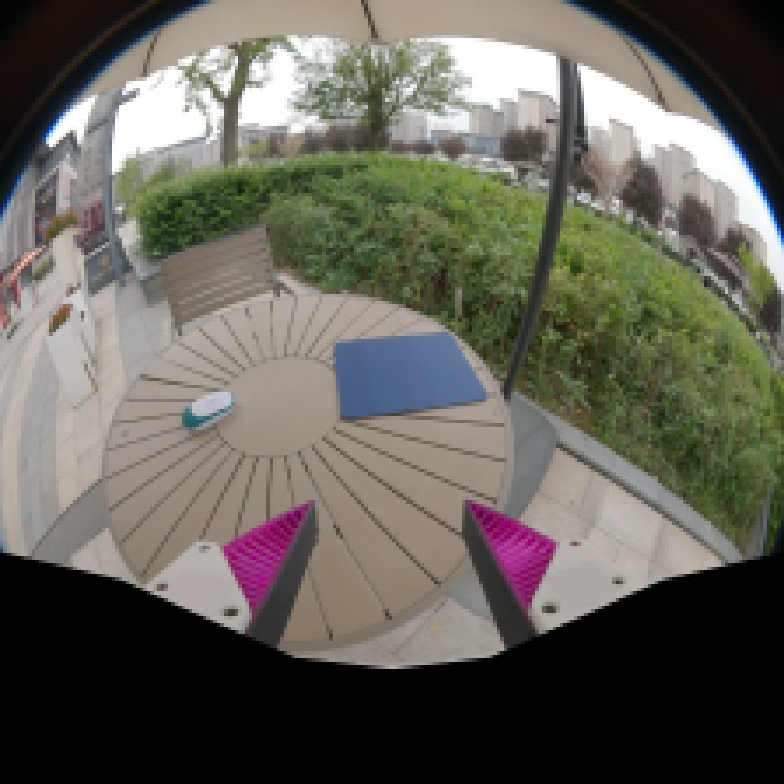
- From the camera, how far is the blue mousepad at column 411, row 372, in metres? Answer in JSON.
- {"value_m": 0.559}
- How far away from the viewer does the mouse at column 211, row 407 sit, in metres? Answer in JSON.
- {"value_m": 0.444}
